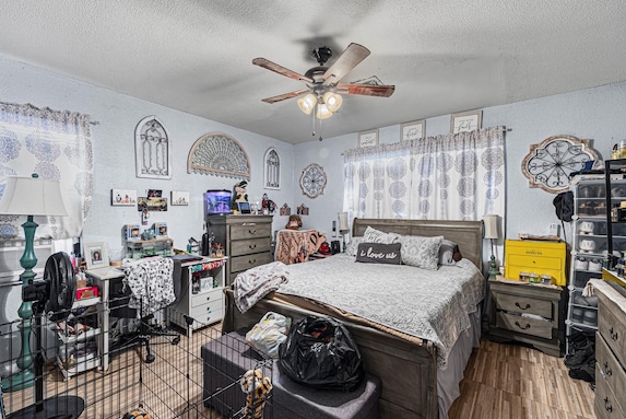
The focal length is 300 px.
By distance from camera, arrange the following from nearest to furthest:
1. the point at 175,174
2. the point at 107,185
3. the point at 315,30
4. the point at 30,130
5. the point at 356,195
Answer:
the point at 315,30
the point at 30,130
the point at 107,185
the point at 175,174
the point at 356,195

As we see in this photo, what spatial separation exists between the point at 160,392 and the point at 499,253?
3597 mm

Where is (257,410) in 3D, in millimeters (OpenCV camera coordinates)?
(-261, 938, 1420)

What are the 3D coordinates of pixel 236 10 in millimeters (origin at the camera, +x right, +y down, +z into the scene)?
(-461, -1196, 1797)

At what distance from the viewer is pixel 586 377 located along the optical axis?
2.46m

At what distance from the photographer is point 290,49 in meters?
2.21

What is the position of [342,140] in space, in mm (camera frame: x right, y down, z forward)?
(457, -1079, 4727)

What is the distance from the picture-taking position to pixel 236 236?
12.8 ft

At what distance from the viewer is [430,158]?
389cm

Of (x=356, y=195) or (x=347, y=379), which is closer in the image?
(x=347, y=379)

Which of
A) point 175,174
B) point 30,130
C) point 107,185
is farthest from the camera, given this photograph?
point 175,174

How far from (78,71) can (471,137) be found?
405 centimetres

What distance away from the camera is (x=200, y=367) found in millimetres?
2632

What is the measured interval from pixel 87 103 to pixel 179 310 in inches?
90.4

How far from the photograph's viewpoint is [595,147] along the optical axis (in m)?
3.04

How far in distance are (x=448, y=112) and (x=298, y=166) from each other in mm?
2520

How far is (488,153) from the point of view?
11.5 ft

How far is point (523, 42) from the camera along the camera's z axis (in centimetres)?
212

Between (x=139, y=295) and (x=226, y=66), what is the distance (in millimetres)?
2090

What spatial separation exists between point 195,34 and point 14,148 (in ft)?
6.03

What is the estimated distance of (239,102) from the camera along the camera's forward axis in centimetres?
331

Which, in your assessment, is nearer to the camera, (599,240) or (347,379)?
(347,379)
